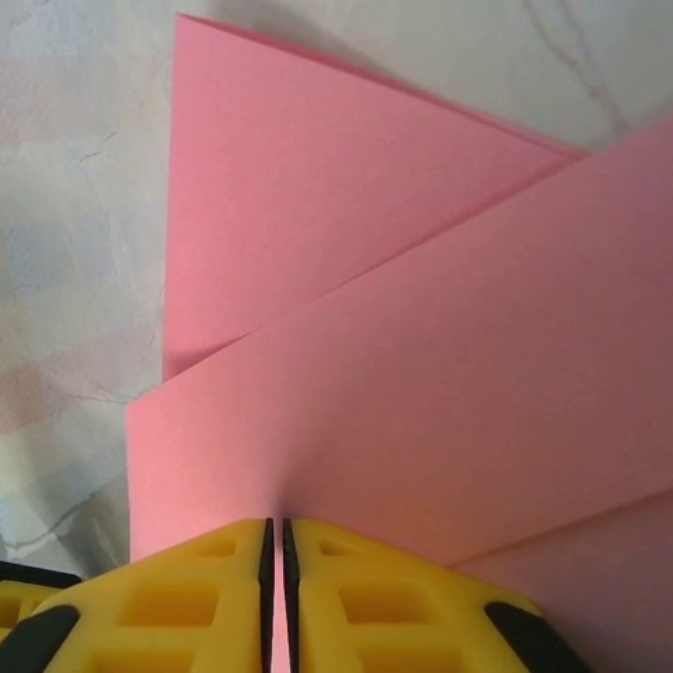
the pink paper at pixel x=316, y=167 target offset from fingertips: right by 0.2 inches / up by 2.4 inches / forward by 0.0 inches
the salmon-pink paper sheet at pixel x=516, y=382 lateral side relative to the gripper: right
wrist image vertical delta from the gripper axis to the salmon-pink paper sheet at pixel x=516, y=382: up by 1.7 inches
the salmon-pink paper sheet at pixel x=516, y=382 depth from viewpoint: 2.2 inches
